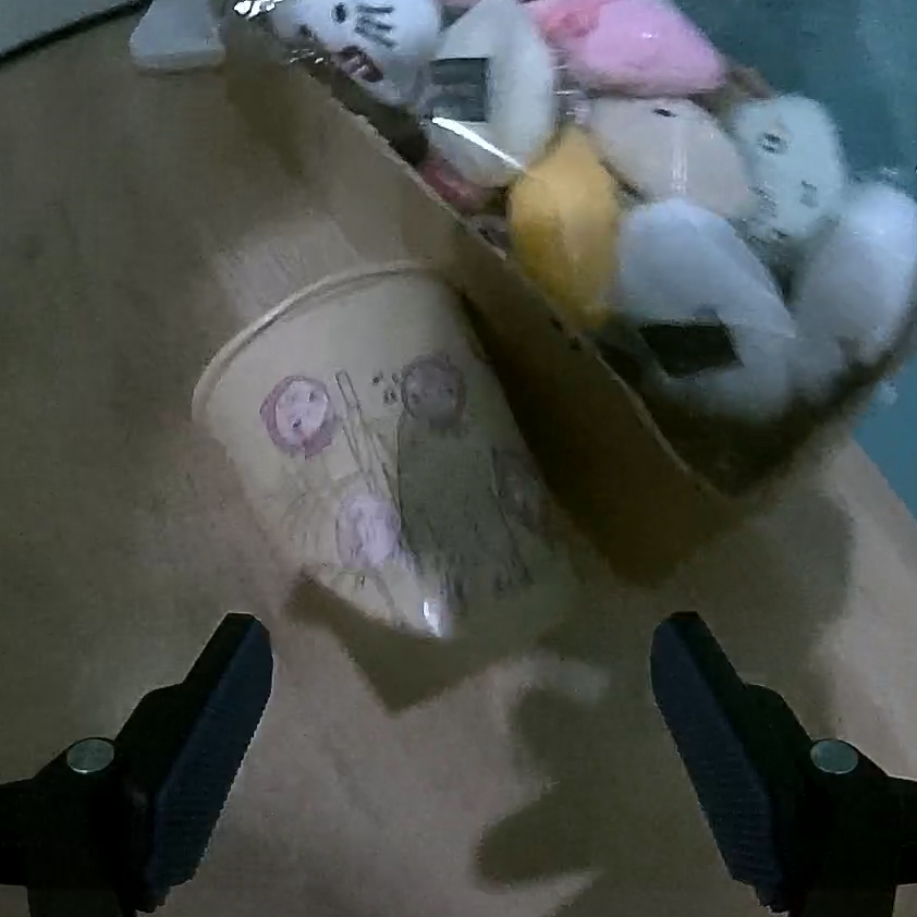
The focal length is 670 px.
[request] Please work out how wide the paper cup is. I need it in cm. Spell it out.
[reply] Six centimetres
